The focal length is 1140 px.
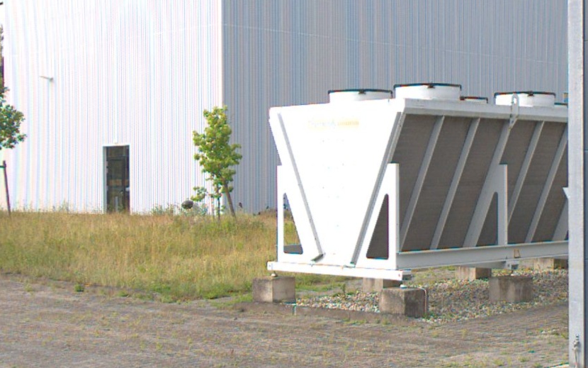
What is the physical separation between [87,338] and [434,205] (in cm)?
447

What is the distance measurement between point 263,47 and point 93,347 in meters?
34.0

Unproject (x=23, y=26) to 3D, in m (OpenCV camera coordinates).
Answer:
(-12.73, -7.09, 55.42)

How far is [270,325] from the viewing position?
529 inches

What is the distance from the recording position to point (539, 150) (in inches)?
600

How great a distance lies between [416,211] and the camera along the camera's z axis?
1409 cm

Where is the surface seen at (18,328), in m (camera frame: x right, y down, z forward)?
(-3.34, 1.67, 14.27)

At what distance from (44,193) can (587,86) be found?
156ft

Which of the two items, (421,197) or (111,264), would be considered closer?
(421,197)

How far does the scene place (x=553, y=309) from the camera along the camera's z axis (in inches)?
533

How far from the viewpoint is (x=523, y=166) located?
15062mm

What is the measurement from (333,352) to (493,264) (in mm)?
4161

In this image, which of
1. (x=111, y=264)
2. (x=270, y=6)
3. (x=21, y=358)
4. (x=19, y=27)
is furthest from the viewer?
(x=19, y=27)

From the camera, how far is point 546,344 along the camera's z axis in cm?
1072

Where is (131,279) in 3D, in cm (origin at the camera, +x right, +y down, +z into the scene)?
(-256, 146, 1849)

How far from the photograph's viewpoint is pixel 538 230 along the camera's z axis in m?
16.0

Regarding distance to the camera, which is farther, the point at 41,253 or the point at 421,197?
the point at 41,253

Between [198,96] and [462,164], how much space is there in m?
31.8

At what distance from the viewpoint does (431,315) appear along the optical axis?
1314 centimetres

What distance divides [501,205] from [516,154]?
717 millimetres

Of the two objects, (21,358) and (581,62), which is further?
(21,358)

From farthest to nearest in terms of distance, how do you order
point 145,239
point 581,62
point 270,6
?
point 270,6
point 145,239
point 581,62

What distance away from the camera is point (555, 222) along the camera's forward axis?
16186mm
